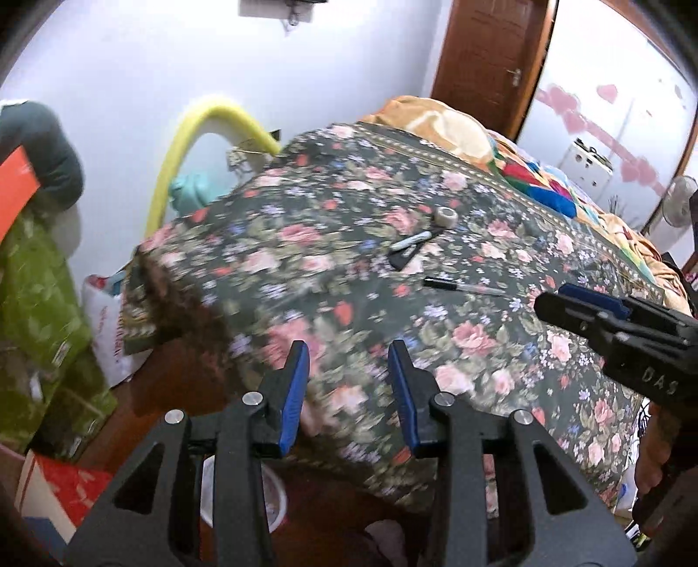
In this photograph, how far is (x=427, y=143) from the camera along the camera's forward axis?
554 mm

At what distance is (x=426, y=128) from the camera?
58.1 centimetres

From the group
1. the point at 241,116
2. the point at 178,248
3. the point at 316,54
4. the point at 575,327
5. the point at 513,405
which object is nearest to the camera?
the point at 575,327

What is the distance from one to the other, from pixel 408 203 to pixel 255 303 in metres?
0.32

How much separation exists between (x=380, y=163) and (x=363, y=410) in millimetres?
480

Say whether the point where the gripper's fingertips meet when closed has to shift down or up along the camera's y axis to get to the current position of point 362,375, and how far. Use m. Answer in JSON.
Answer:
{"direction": "down", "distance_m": 0.061}

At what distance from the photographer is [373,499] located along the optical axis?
50.6cm

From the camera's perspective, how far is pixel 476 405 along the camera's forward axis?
0.24 meters

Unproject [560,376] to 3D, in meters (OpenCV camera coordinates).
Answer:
(0.290, 0.131, 0.266)

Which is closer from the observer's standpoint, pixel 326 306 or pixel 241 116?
pixel 326 306

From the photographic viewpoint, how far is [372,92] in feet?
5.11

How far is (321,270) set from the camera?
0.962 ft

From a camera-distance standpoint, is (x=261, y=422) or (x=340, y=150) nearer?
(x=261, y=422)

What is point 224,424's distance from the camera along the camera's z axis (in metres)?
0.06

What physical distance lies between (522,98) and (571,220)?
1.71 meters

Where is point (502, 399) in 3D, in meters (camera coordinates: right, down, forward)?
(0.173, 0.134, 0.246)

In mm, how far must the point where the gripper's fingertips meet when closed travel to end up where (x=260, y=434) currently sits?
72

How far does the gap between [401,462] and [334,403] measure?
104mm

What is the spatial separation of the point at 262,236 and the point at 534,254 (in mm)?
475

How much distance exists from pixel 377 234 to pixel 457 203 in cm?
23.3

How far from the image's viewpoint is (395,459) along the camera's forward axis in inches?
9.27

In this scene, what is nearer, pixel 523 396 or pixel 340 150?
pixel 523 396

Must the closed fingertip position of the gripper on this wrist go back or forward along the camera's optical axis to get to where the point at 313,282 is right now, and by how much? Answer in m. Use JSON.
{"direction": "forward", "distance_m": 0.152}

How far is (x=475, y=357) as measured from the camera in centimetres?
28.0

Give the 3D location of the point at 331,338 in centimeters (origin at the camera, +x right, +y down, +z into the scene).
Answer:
(-1.8, 5.7, 26.4)

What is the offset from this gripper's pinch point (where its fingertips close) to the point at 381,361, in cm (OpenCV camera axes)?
(3.4, 5.1, 14.4)

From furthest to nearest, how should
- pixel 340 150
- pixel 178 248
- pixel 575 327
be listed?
pixel 340 150
pixel 178 248
pixel 575 327
